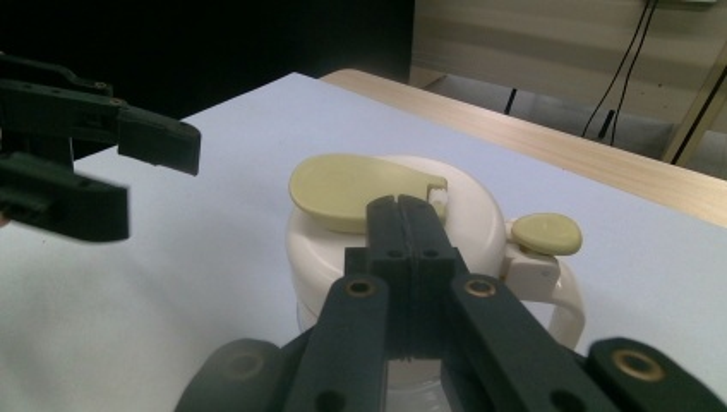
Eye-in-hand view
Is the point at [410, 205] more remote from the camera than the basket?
I don't see the basket anywhere in the frame.
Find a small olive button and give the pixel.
[544, 234]
